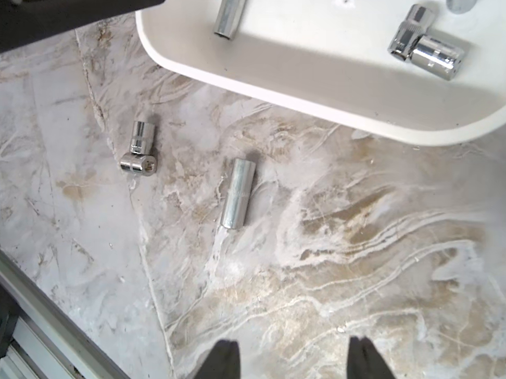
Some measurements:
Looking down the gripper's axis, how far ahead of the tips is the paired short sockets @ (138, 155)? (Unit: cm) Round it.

Around 21 centimetres forward.

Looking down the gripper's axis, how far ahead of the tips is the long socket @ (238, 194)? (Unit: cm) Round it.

Around 16 centimetres forward.

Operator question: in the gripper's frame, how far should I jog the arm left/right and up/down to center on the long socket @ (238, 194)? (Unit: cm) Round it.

To center the long socket @ (238, 194) on the tool axis, the gripper moves 4 centimetres to the left and 5 centimetres down.

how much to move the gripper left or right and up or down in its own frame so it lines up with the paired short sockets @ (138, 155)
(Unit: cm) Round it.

You'd move 14 centimetres to the left and 4 centimetres down.

